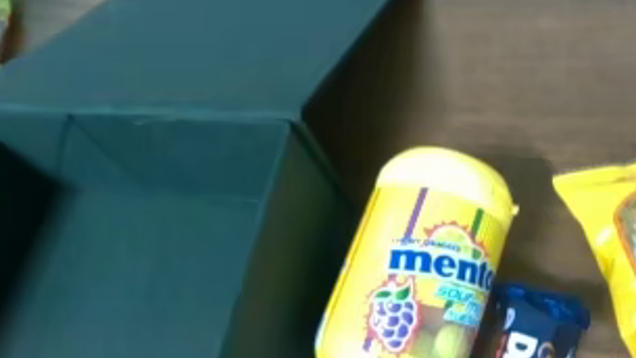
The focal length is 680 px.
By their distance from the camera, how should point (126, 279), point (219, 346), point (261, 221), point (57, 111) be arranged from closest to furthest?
point (219, 346) < point (261, 221) < point (57, 111) < point (126, 279)

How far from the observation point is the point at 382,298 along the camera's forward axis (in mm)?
238

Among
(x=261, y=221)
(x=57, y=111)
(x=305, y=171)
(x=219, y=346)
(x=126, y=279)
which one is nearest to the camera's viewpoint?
(x=219, y=346)

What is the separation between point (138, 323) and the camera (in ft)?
1.11

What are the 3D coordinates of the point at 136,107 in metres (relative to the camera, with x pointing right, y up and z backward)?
(-0.079, 0.031, -0.298)

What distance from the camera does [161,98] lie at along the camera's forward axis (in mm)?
298

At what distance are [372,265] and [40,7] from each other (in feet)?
1.25

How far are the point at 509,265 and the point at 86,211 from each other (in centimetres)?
23.8

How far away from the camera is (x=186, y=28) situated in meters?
0.36

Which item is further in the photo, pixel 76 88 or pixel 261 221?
pixel 76 88

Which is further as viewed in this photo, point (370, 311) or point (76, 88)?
point (76, 88)

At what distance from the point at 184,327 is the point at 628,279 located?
7.92 inches

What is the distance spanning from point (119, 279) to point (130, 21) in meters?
0.15

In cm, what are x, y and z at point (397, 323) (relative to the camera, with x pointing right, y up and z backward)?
(2.8, -5.0, -23.3)

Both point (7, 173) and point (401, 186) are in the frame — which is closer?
point (401, 186)

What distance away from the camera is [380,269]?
0.800 ft

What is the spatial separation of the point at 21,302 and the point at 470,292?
0.26m

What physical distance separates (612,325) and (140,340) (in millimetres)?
217

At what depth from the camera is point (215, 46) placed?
0.34 meters

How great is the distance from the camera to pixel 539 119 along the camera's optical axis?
0.32 metres

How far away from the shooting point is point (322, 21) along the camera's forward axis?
33.3cm

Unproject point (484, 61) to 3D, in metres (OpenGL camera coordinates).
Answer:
(0.085, 0.060, -0.343)

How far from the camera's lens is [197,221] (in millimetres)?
356
